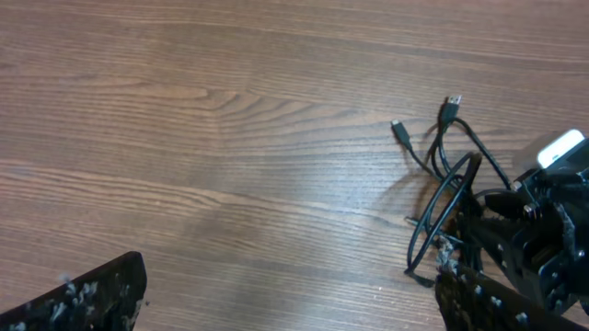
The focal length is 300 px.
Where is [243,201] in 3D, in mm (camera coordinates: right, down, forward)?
(-61, 42, 349)

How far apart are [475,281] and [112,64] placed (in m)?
0.440

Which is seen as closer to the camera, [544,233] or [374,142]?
[544,233]

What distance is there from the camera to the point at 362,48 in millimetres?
377

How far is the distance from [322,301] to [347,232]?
0.265 feet

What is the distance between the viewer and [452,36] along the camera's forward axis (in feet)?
1.242

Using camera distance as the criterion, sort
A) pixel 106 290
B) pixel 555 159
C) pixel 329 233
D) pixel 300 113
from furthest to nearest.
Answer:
pixel 300 113 > pixel 329 233 > pixel 555 159 > pixel 106 290

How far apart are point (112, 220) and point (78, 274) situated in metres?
0.070

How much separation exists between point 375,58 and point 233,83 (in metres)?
0.181

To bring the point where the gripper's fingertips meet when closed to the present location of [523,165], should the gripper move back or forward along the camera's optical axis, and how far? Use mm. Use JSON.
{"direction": "forward", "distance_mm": 115}

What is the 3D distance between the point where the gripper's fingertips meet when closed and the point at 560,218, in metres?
0.212

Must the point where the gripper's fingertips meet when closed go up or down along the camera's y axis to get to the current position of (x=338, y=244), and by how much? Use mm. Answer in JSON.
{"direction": "down", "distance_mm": 55}

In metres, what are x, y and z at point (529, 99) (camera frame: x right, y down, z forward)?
(0.288, -0.082, 0.364)

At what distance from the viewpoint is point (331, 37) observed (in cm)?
38.0

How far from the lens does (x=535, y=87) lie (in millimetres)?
367

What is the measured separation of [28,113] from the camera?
36.9 centimetres

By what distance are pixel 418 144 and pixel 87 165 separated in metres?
0.398

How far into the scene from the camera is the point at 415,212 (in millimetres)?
345

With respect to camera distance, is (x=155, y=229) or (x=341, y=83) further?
(x=341, y=83)

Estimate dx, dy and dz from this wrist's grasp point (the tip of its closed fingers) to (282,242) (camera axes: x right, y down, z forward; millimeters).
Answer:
(-13, 53, 246)

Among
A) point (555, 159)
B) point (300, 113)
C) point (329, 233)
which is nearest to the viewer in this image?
point (555, 159)

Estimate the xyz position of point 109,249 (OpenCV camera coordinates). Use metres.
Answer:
(-0.215, 0.097, 0.342)

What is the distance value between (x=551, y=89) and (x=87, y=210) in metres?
0.581

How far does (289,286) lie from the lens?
33.4 cm

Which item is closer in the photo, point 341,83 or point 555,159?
point 555,159

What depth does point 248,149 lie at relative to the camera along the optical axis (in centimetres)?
35.8

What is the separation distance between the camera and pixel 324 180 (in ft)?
1.154
